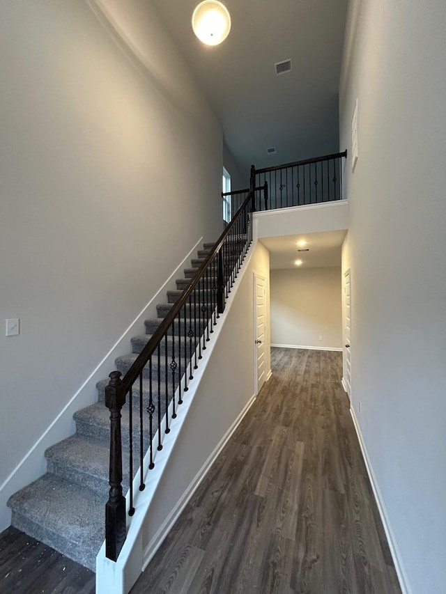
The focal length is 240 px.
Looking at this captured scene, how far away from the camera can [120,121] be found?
2832 millimetres

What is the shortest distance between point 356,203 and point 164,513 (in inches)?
136

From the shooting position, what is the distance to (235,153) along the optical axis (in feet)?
22.6

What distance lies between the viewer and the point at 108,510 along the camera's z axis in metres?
1.29

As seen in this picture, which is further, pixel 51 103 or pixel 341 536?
pixel 51 103

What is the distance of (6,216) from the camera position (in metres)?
1.75

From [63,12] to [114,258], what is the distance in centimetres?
220

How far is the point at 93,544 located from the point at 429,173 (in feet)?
8.44

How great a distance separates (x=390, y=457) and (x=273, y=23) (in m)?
5.51

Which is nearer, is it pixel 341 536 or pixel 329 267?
pixel 341 536

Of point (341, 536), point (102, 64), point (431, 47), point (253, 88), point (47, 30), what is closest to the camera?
point (431, 47)

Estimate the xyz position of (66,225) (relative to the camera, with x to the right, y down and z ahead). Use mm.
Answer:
(-1409, -640, 2186)

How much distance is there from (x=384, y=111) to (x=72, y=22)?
2884 mm

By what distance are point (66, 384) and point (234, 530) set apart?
174cm

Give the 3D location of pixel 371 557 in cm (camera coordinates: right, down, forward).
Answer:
(90, 158, 147)

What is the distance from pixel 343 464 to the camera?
232 centimetres

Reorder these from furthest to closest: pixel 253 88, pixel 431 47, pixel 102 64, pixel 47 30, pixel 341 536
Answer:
pixel 253 88, pixel 102 64, pixel 47 30, pixel 341 536, pixel 431 47

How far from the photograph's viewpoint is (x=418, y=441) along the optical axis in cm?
114

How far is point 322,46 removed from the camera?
13.0 ft

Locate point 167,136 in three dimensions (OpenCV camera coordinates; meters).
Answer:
(-0.86, -2.49, 3.76)

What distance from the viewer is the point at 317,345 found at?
771cm

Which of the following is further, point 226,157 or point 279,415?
point 226,157

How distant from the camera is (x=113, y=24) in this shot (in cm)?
275
